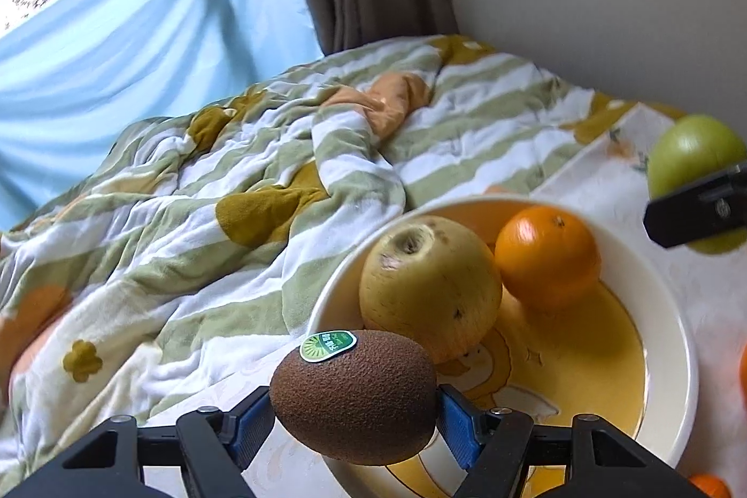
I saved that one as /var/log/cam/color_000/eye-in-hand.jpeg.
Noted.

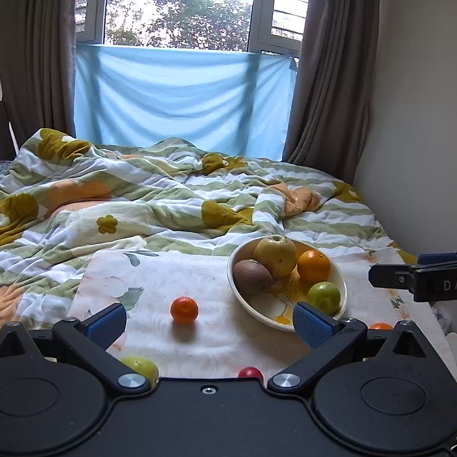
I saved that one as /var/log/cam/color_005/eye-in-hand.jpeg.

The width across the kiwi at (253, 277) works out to 53 millimeters.
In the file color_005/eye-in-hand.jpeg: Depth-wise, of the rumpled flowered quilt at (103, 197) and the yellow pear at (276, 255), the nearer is the yellow pear.
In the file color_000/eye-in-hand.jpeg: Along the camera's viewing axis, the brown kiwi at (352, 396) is 120 millimeters out.
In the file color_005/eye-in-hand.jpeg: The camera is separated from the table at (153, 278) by 407 millimeters.
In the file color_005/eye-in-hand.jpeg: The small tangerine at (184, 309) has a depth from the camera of 332 millimeters.
